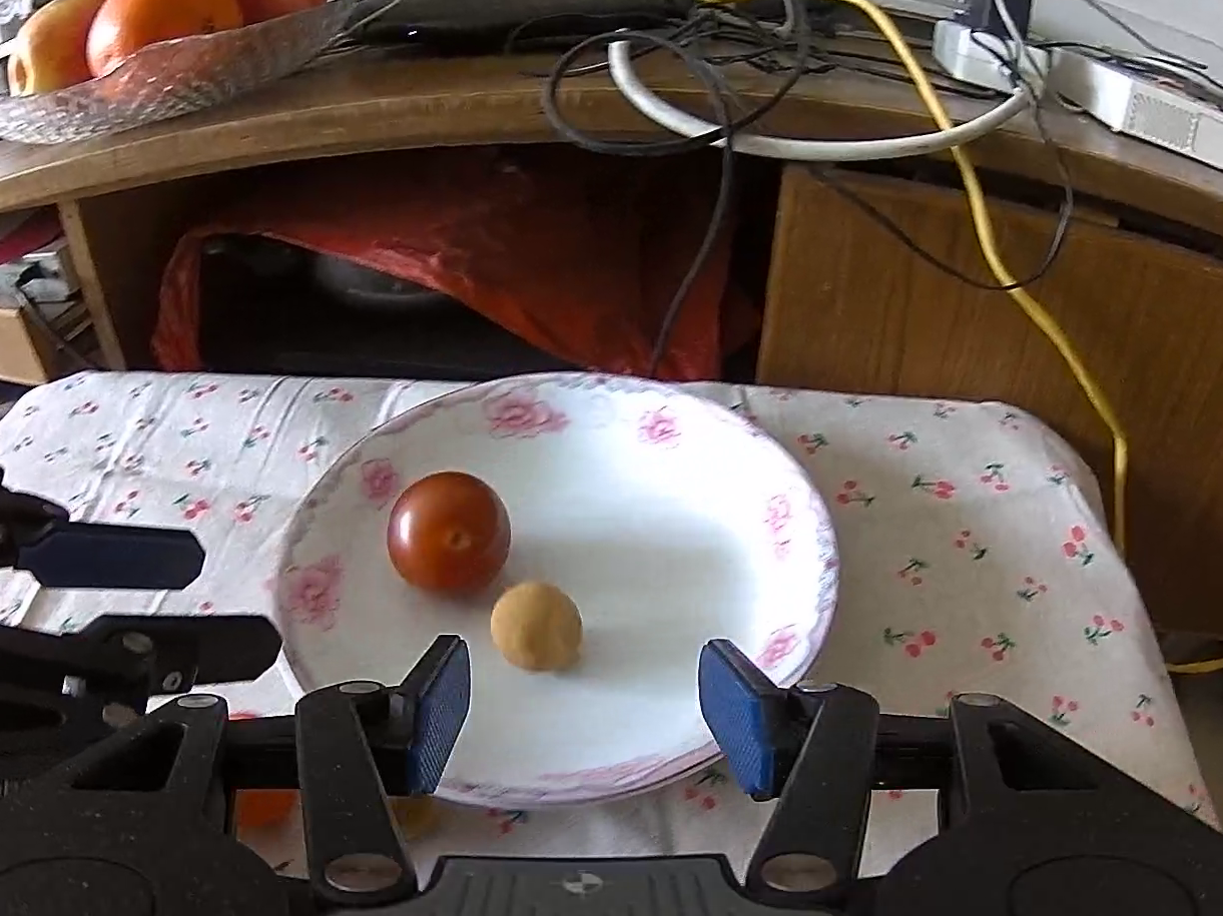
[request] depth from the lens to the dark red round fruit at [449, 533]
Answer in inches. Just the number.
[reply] 9.2
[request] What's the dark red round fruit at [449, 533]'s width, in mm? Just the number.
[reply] 41
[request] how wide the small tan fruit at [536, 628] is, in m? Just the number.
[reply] 0.028
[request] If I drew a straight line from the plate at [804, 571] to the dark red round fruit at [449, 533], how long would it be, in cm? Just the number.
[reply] 11.4
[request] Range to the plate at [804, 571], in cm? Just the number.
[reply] 22.8
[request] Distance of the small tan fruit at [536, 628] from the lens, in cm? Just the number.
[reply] 21.9
